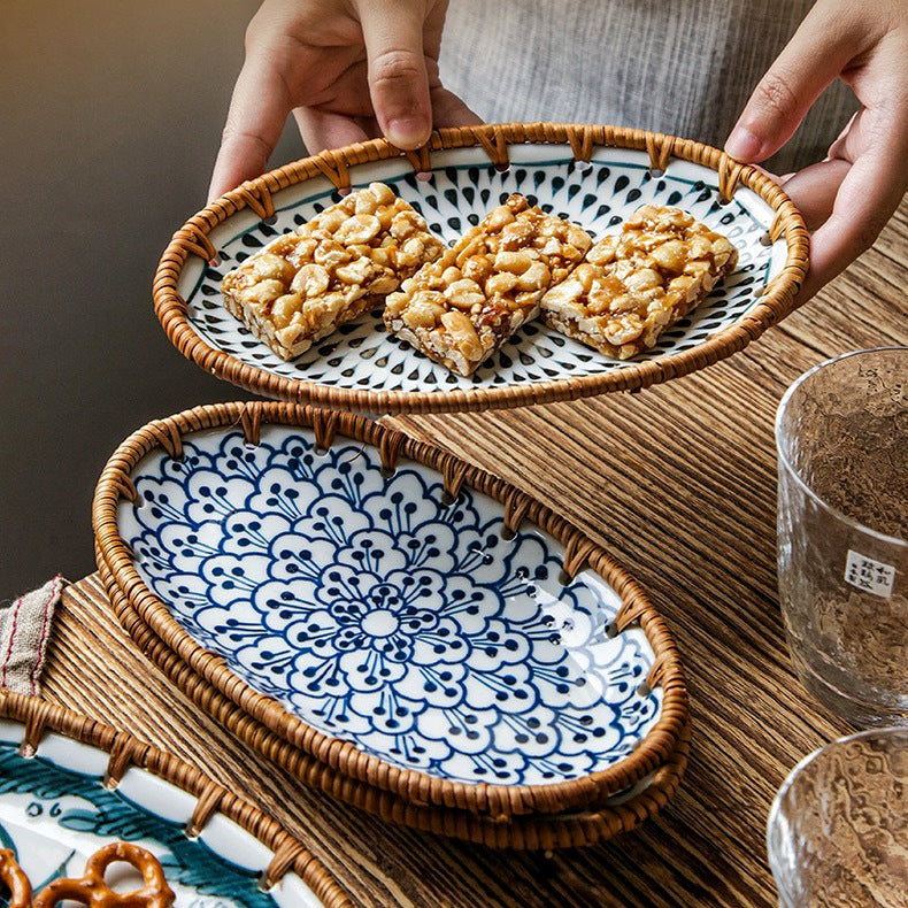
How far away does the caramel peanut candy at pixel (329, 270) sit from the point where this was shot? A rough figure will do. Answer: Roughly 641 mm.
Longest side of the caramel peanut candy at pixel (329, 270) — how long? A rough figure will do. Answer: That's around 77 mm.
